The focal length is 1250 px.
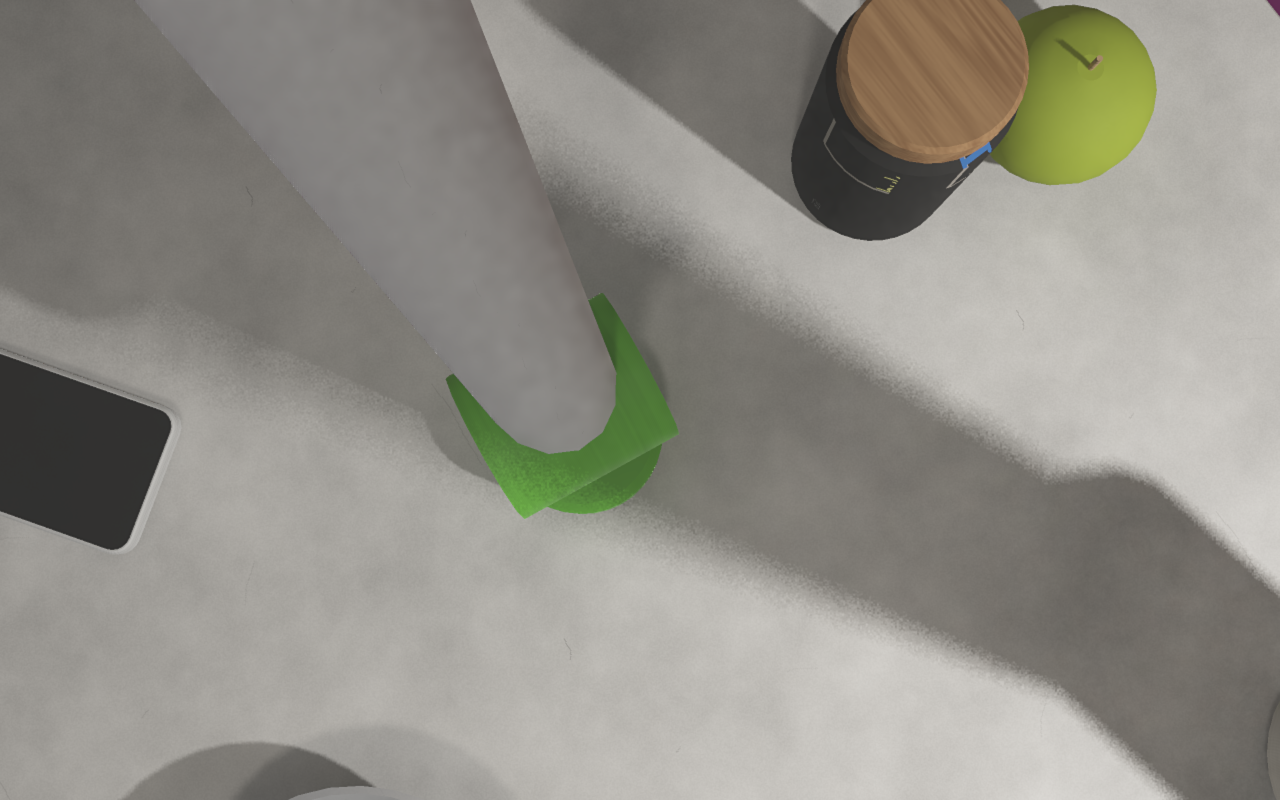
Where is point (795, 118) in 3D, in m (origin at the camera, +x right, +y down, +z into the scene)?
(0.072, -0.130, 0.575)

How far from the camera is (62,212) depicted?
1.873 ft

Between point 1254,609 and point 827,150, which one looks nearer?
point 827,150

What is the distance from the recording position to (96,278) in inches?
22.36

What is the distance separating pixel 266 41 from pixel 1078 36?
43.2cm

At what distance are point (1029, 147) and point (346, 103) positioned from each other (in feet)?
1.345

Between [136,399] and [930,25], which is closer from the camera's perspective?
[930,25]

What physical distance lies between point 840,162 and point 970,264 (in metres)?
0.116

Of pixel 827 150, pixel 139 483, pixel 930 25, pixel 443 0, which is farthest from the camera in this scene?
pixel 139 483

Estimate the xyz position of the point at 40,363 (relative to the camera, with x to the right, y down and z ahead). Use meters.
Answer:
(-0.268, -0.016, 0.557)

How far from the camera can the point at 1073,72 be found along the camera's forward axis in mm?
505

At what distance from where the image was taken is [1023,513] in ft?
1.828

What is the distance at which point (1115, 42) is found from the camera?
508 millimetres

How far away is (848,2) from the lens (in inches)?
22.83

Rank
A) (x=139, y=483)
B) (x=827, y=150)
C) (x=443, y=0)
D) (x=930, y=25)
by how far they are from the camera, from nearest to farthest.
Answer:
(x=443, y=0) → (x=930, y=25) → (x=827, y=150) → (x=139, y=483)

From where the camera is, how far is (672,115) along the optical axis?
22.63 inches

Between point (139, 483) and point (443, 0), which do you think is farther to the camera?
point (139, 483)

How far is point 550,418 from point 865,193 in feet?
0.679

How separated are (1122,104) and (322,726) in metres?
0.430

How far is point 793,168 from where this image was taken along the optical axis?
0.560 metres

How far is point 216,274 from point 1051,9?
1.260 feet

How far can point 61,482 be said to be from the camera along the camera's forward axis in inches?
21.68

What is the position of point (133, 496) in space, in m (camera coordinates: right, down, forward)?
(-0.224, 0.043, 0.550)
